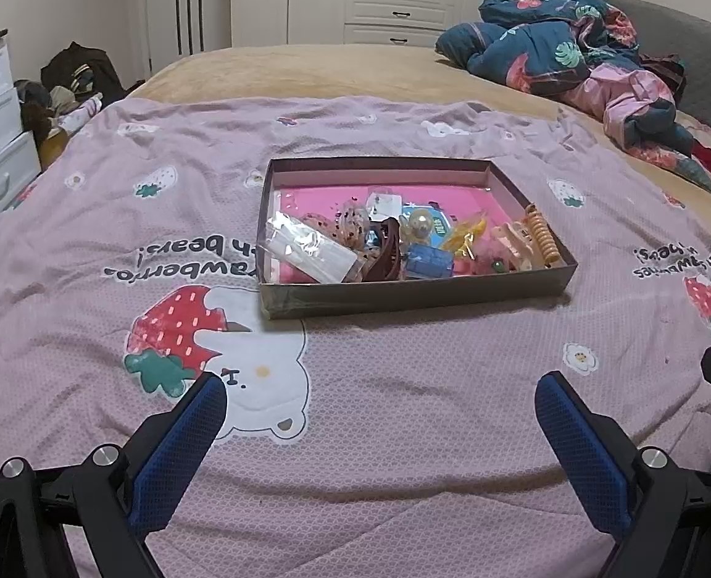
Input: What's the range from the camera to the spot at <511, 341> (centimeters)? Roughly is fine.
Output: 30 cm.
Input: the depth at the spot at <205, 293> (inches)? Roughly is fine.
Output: Approximately 13 in.
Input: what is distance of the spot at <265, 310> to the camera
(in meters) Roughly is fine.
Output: Its depth is about 0.32 m.
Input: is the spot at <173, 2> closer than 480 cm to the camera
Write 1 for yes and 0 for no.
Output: 1
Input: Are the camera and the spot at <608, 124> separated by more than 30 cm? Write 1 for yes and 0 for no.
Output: 1
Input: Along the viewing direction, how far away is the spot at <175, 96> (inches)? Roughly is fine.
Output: Looks like 32 in.
